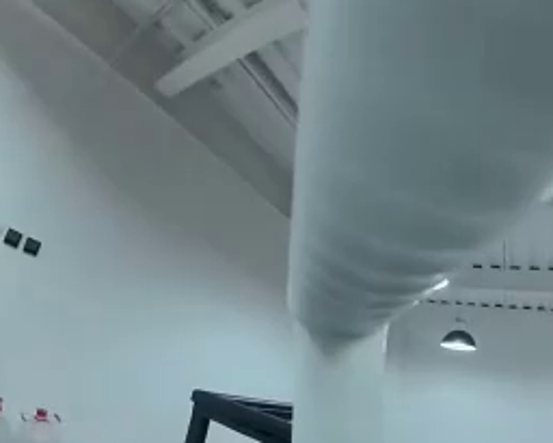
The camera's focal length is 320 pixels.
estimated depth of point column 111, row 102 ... 2.17m
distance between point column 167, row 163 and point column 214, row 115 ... 0.62m
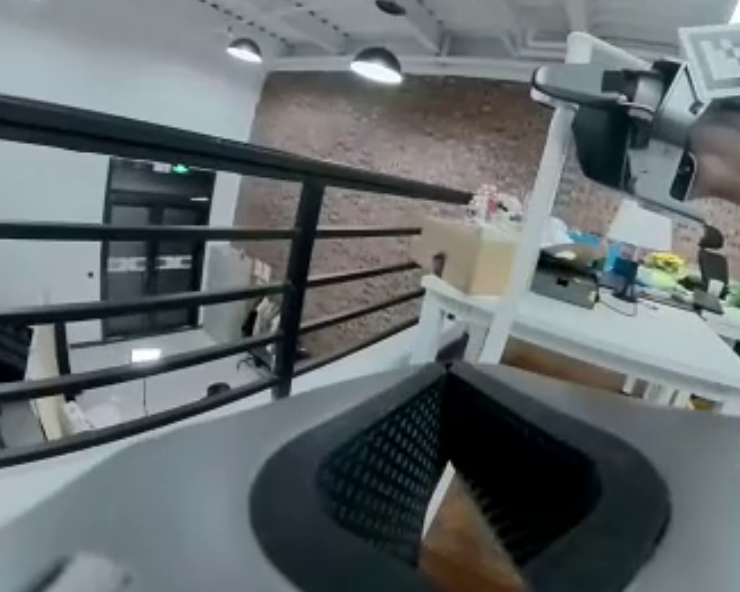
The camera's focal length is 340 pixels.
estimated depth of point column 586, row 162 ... 0.26m
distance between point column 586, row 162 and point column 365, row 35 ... 5.53m
